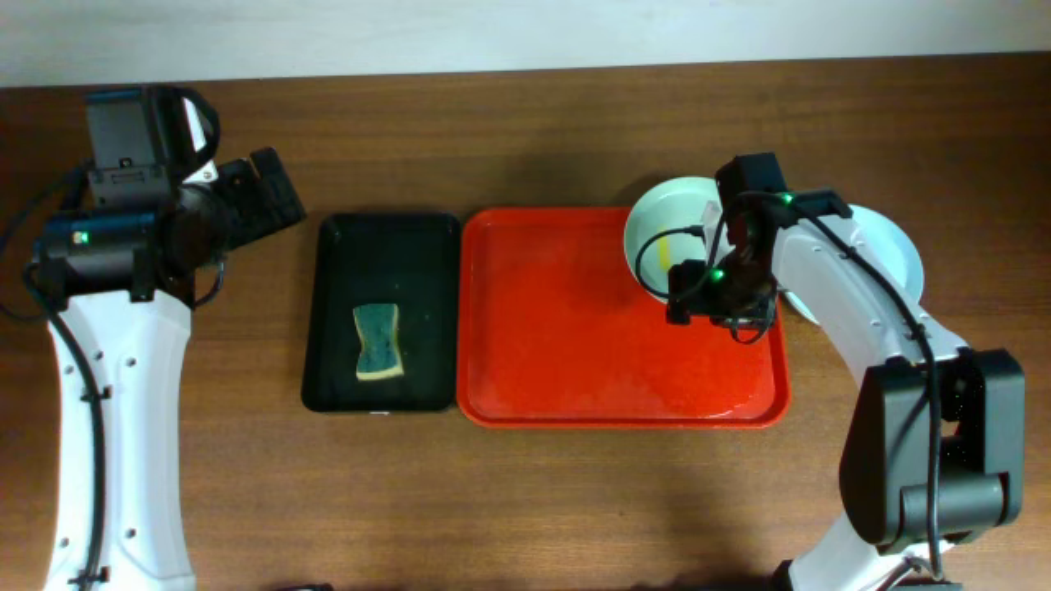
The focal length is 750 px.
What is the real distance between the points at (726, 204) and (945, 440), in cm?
32.1
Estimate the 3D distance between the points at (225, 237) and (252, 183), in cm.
5.6
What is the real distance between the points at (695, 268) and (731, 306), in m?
0.059
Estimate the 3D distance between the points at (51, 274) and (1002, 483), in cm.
59.2
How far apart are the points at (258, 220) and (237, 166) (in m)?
0.046
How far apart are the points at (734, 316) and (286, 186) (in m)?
0.468
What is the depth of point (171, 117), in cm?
50.5
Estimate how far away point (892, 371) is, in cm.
46.7
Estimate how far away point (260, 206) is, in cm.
61.8
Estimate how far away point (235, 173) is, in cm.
61.0
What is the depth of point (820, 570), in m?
0.636
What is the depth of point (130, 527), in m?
0.394
